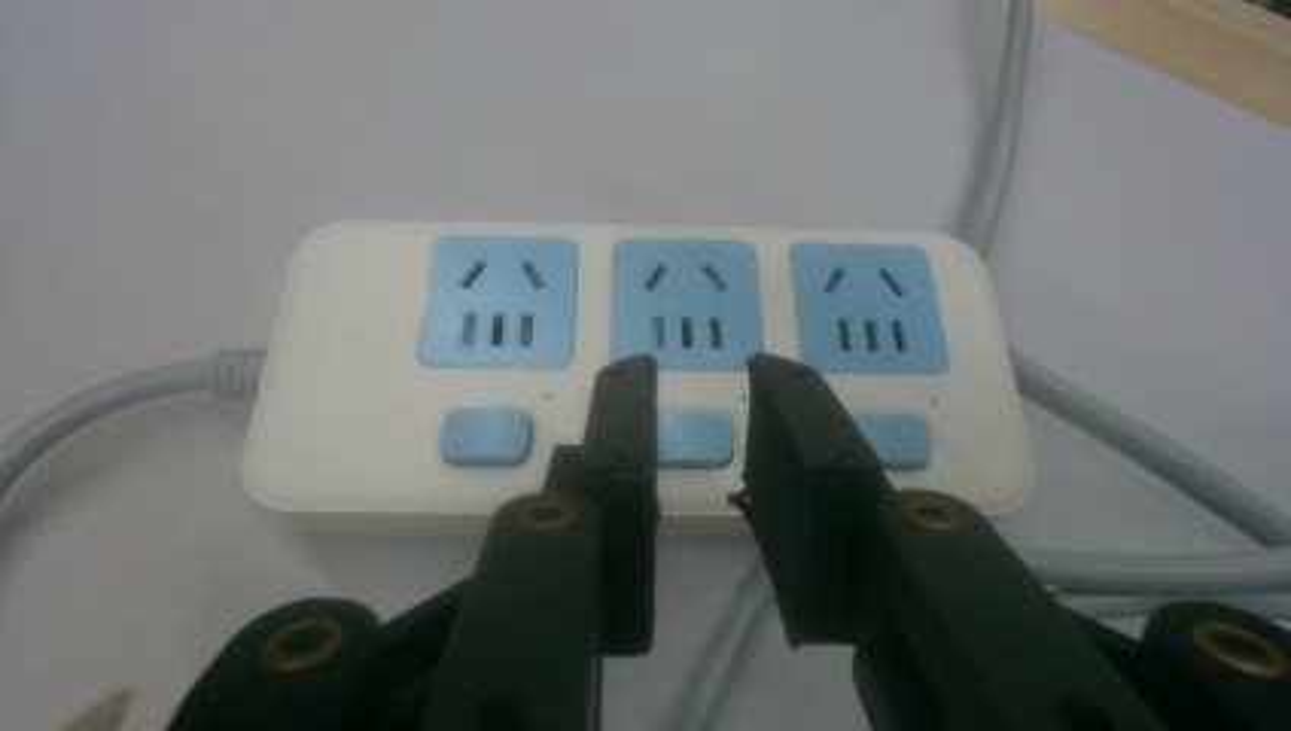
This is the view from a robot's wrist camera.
**Could you work out the distance between the power strip seen at (x=455, y=324) and the blue switch seen at (x=485, y=437)? Measure in inches. Reply in plain English.**
The direct distance between the power strip seen at (x=455, y=324) and the blue switch seen at (x=485, y=437) works out to 1.1 inches.

**How long would the blue switch seen at (x=485, y=437) be if I held it up to a ruler? Measure in inches. Reply in plain English.**
Based on the photo, the length of the blue switch seen at (x=485, y=437) is estimated at 0.7 inches.

**Could you tell me the width of the blue switch seen at (x=485, y=437)? Measure in inches. Reply in plain English.**
In reality, the blue switch seen at (x=485, y=437) is 0.4 inches wide.

**How much distance separates the camera from the power strip? Measure in inches. Reply in plain English.**
The power strip has a depth from the camera of 5.8 inches.

